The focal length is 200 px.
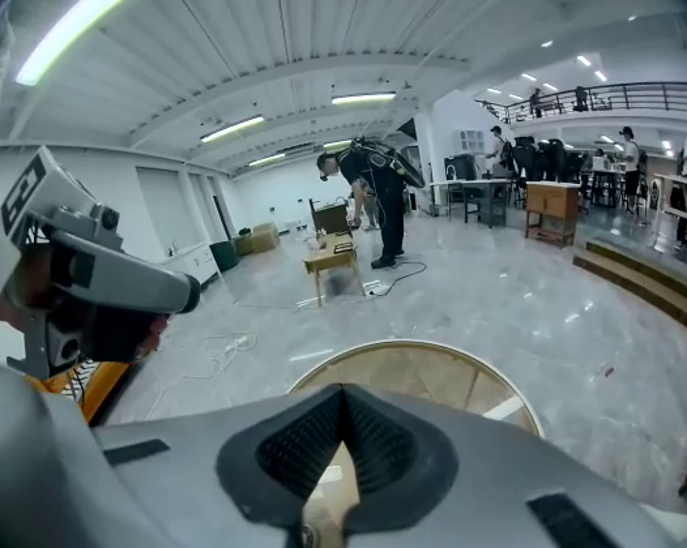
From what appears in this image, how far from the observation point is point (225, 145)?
3518 millimetres

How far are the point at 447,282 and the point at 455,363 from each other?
4.335 feet

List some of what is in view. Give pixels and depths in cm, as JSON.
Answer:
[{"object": "table", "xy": [413, 368], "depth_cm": 50.6}]

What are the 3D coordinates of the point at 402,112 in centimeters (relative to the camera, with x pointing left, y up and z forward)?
(-147.7, 411.7, 414.8)

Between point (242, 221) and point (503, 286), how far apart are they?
570.7cm

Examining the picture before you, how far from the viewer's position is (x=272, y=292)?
2259 mm

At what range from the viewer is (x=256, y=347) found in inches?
53.66

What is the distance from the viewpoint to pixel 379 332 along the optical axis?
1251 mm

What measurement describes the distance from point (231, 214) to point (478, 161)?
6.337 meters

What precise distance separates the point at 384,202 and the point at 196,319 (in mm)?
2562

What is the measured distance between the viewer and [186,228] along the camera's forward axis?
3.584m

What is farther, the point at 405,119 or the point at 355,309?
the point at 405,119

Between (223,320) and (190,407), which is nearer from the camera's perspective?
(190,407)

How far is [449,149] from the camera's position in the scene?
3.907 meters

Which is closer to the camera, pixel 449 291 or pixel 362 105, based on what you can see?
pixel 449 291

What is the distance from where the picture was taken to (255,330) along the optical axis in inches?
62.13

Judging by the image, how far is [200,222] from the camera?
3956 mm

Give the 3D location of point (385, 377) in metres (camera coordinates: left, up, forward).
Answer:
(-0.123, -0.302, 0.523)
